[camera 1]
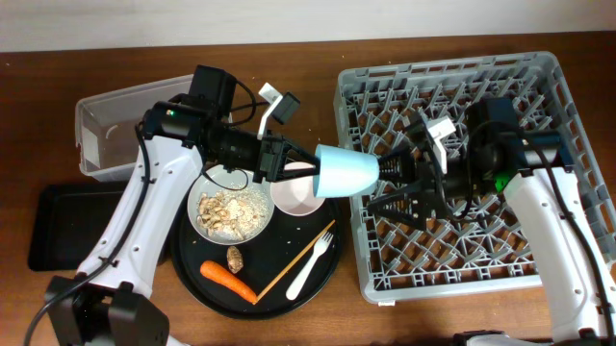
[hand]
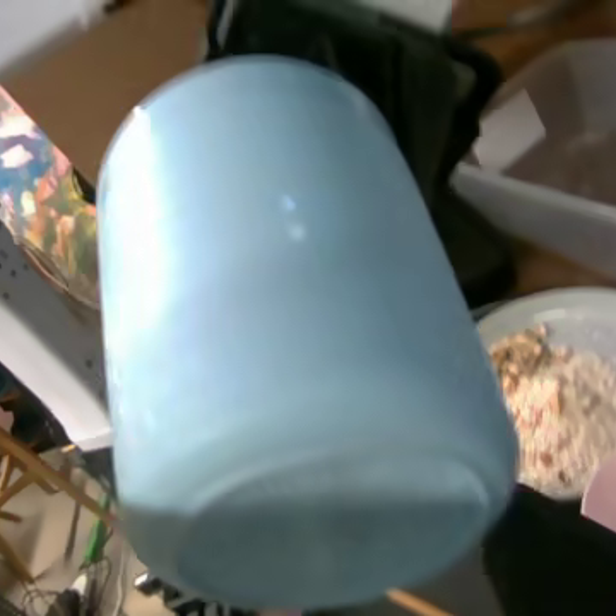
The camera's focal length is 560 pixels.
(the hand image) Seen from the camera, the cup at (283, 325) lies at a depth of 7.3 centimetres.
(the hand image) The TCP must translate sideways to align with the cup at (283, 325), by 0.7 centimetres right.
